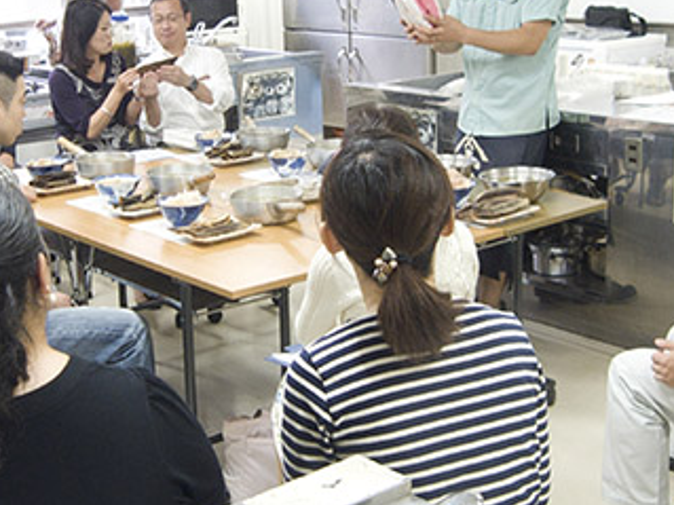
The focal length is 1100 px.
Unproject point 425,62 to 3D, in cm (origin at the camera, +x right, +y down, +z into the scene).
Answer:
(56, -123, 714)

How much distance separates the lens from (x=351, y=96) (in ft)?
15.4

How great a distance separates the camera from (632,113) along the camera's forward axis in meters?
3.89

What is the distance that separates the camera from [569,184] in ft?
13.5

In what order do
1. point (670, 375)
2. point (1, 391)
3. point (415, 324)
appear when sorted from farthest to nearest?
1. point (670, 375)
2. point (415, 324)
3. point (1, 391)

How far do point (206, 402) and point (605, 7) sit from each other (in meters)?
3.90

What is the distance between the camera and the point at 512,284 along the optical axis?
4.01 metres

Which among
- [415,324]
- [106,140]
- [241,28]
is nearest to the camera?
[415,324]

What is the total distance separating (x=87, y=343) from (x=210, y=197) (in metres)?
0.92

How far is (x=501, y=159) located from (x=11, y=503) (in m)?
2.89

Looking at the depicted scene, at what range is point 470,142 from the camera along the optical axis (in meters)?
3.88

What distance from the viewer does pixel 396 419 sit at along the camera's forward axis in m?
1.70

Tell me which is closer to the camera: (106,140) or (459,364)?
(459,364)

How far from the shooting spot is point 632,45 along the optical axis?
18.2ft

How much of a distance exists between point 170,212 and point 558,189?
1.54 meters

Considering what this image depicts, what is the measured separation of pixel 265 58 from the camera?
6.20 meters

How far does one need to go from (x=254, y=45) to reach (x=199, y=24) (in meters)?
1.35

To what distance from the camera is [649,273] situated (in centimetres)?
396

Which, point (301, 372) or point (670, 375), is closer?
point (301, 372)

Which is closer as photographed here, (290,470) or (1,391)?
(1,391)

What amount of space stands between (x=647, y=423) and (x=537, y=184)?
108 centimetres

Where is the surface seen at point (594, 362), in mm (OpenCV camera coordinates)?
(900, 381, 4079)

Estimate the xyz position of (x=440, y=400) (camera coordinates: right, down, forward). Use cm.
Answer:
(15, 22, 171)
